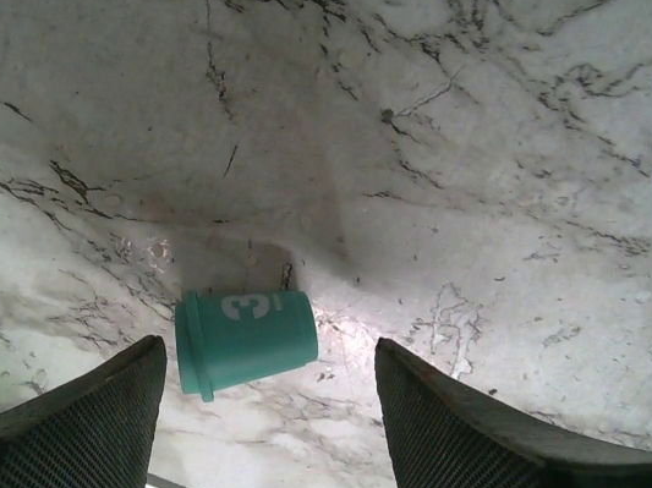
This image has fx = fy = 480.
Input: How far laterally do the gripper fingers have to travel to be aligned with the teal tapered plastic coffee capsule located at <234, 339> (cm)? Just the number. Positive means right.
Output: -0.6
